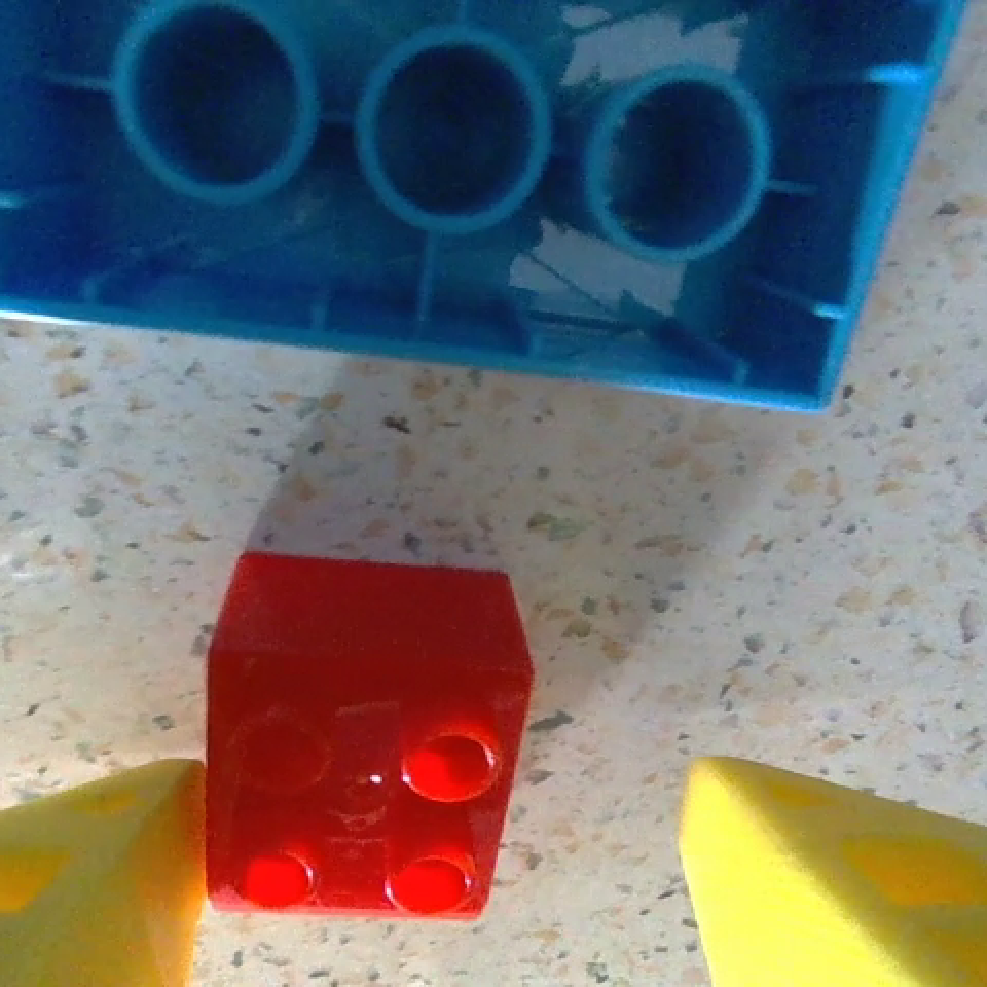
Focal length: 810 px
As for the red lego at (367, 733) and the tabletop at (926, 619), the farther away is the tabletop.
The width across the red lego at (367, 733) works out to 3.0cm.
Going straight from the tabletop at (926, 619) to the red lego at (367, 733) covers 7.3cm.
